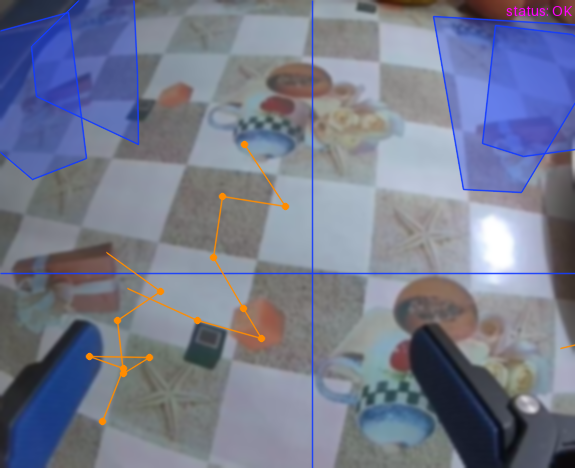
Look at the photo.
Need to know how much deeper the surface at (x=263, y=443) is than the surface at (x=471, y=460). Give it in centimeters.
10.8 centimetres
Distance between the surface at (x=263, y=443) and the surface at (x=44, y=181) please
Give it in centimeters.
26.1 centimetres
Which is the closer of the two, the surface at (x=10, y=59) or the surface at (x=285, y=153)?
the surface at (x=285, y=153)
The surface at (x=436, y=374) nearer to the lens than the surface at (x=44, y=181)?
yes
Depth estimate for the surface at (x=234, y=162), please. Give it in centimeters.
25.6 centimetres
